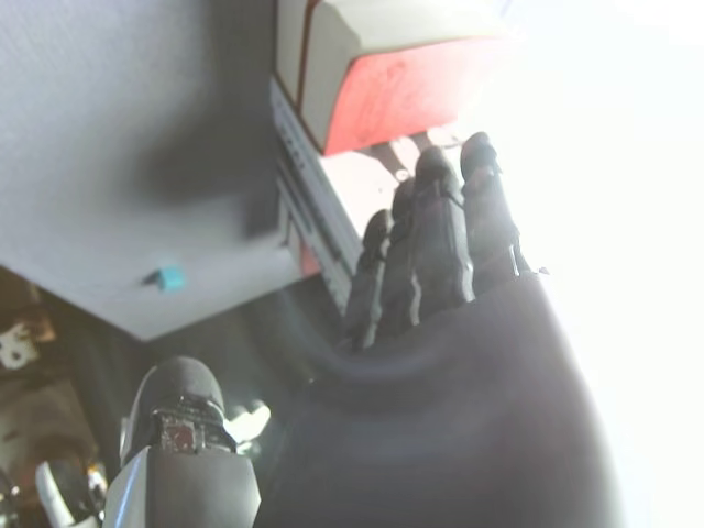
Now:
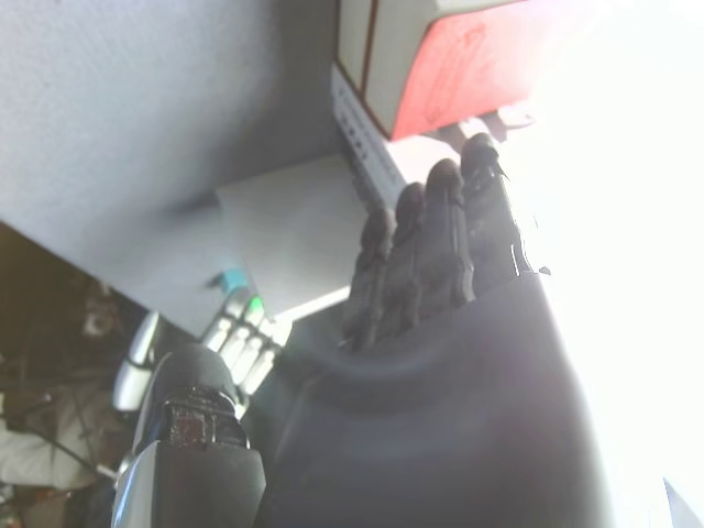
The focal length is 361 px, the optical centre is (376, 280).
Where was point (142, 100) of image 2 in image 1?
[71, 103]
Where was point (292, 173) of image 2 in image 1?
[231, 175]
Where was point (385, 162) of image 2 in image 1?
[319, 174]
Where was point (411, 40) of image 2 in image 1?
[338, 70]
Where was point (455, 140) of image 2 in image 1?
[387, 157]
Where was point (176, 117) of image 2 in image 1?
[108, 119]
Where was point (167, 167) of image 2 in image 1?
[98, 167]
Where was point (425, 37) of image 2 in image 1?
[349, 71]
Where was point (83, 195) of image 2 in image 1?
[6, 193]
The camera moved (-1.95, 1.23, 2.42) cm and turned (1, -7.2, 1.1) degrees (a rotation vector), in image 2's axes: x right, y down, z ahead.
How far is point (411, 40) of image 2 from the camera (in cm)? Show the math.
Same point in image 1: (338, 70)
Lens distortion: small
Corrected for the turn = (338, 70) rotated by (-1, 7.2, -1.1) degrees = (380, 80)
Disparity in y = 80 - 40 = 40 px
Pixels from centre = 80 - 280 = -200 px
Depth = (focal length * move down - pixels from centre * move ahead) / disparity = (361 * 1.23 - (-200) * 2.42) / 40 = (444.03 - (-484)) / 40 = 928.03 / 40 = 23.2 cm
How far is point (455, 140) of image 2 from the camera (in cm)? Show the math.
Same point in image 1: (387, 157)
Lens distortion: small
Corrected for the turn = (387, 157) rotated by (-1, 7.2, -1.1) degrees = (430, 162)
Disparity in x = 430 - 455 = -25 px
Pixels from centre = 430 - 376 = 54 px
Depth = (focal length * move right - pixels from centre * move ahead) / disparity = (361 * (-1.95) - 54 * 2.42) / (-25) = (-703.95 - 130.68) / (-25) = -834.63 / (-25) = 33.4 cm
